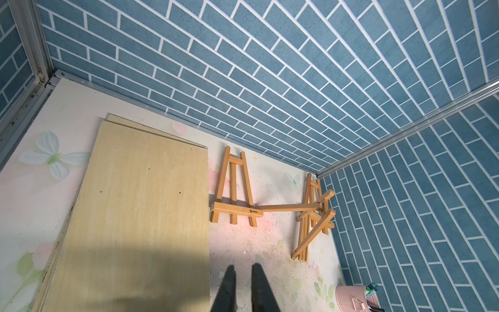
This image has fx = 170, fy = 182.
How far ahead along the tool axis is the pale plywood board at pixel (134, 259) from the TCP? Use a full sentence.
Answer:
Depth-wise, along the approach, the pale plywood board at pixel (134, 259) lies in front of the fingers by 19.7 centimetres.
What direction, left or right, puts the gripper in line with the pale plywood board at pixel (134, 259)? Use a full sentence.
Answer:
The side of the gripper that the pale plywood board at pixel (134, 259) is on is the left.
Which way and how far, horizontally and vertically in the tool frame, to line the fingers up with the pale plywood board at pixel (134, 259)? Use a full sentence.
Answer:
To center the pale plywood board at pixel (134, 259) on the tool axis, the gripper moves 24.3 centimetres to the left and 25.7 centimetres down.
